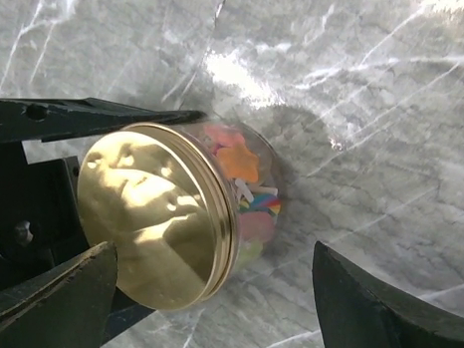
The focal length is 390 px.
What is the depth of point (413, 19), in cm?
14.9
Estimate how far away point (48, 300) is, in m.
0.093
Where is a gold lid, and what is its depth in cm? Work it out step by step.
Location: (151, 195)
Endpoints: (105, 136), (209, 291)
Size in the image = sqrt((209 - 105)**2 + (291 - 136)**2) = 187 px
True size ~ 7.8 cm
Depth = focal length * true size / size in the image = 390 * 7.8 / 187 = 16.3 cm
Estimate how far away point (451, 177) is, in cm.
15.6
